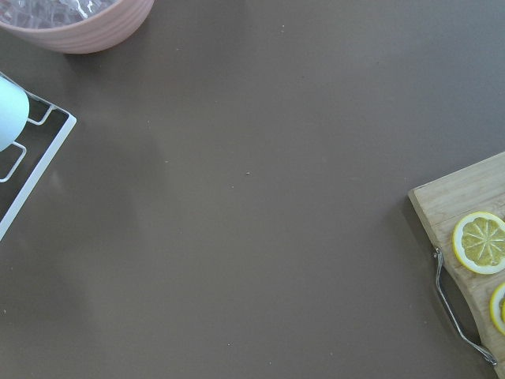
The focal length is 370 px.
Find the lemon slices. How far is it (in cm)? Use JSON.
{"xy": [481, 242], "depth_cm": 35.0}
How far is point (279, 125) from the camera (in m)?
0.407
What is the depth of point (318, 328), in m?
0.360
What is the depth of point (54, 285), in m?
0.378
